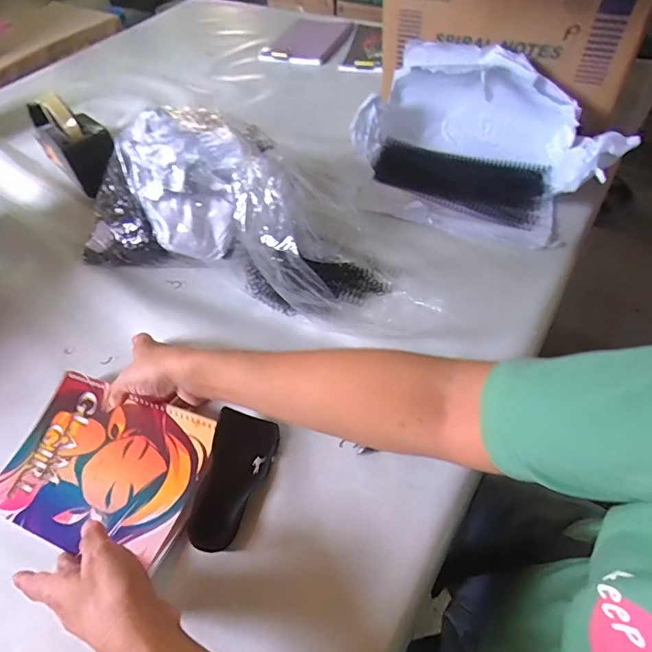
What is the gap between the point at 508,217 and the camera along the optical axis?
566 mm

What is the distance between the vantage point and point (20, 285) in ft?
1.94

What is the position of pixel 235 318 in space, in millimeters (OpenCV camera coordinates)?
(-109, -9, 520)

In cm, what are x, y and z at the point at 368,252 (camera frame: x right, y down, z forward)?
(5.4, -9.4, 55.6)

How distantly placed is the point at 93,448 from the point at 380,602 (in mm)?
300

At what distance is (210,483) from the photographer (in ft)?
1.25

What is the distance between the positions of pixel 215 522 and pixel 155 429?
0.11 m

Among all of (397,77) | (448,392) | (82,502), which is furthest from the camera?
(397,77)

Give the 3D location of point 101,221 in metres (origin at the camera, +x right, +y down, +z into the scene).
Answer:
(-0.300, -0.140, 0.577)

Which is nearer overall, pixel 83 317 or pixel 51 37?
pixel 83 317

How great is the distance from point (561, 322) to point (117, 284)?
3.811 ft

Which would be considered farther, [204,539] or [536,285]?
[536,285]

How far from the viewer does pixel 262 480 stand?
397 mm

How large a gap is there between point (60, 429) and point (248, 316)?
22.7 centimetres

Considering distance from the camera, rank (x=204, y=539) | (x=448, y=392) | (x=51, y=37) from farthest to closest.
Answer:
(x=51, y=37), (x=204, y=539), (x=448, y=392)

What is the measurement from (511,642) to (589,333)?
1085mm

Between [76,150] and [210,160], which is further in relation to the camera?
[76,150]

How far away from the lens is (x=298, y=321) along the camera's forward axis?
510 mm

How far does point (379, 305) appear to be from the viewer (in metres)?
0.51

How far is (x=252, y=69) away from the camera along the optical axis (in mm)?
913

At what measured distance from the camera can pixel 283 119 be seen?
0.89 metres

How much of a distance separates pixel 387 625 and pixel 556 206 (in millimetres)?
529

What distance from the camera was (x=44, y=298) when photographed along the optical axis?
0.57 metres
